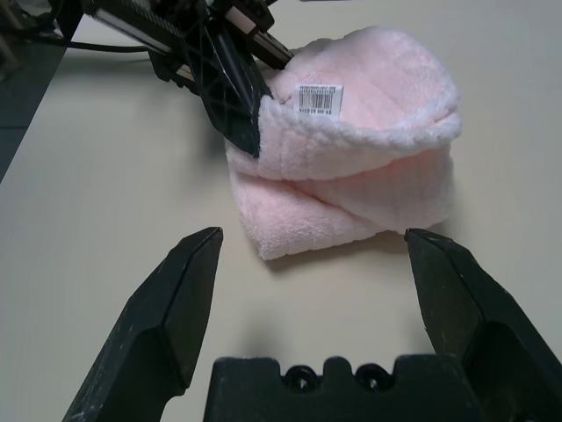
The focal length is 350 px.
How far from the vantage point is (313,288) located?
0.168 meters

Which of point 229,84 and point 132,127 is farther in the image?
point 132,127

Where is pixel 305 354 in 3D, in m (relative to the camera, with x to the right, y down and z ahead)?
(0.013, 0.061, 0.149)

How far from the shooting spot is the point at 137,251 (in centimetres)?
17.7

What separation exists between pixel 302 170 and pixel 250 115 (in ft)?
0.110

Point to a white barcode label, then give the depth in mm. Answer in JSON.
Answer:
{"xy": [319, 97], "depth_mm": 164}

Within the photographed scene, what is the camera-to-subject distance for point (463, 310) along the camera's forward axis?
0.087 metres

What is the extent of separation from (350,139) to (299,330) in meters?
0.086

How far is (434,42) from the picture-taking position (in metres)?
0.339

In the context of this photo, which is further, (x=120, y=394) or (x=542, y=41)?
(x=542, y=41)

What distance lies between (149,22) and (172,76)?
3.2cm

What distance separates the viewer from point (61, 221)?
188 mm

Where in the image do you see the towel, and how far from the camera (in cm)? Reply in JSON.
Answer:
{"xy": [369, 150], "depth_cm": 13.9}

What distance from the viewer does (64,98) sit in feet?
0.849

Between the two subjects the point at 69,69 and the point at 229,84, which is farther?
the point at 69,69

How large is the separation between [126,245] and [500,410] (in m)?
0.167

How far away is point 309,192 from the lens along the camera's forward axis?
0.167m

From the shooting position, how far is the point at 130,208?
0.195m

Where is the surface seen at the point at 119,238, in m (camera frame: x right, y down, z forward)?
(-0.082, 0.014, 0.182)
